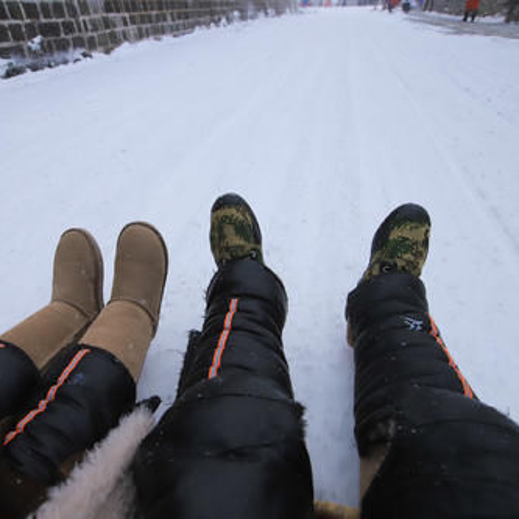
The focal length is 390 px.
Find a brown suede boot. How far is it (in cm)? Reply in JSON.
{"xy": [133, 298], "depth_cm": 82.2}
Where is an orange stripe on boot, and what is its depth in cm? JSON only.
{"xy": [47, 398], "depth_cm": 56.5}
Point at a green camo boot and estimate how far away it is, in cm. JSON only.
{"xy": [399, 242], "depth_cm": 85.7}
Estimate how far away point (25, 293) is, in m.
0.936
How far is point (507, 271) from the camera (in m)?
0.951
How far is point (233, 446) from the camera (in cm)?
46.1
